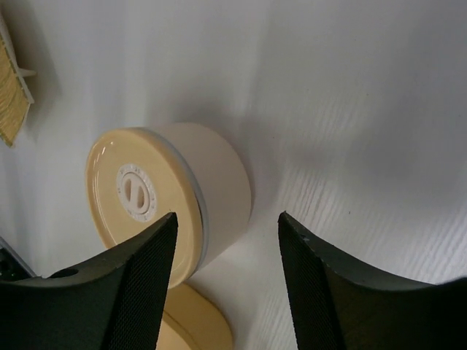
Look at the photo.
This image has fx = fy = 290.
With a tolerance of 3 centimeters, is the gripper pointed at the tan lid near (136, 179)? No
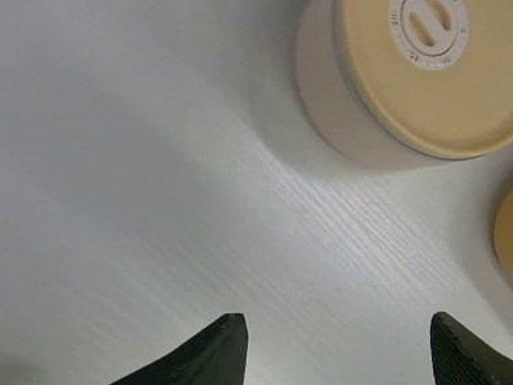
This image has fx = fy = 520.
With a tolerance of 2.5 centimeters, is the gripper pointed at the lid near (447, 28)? No
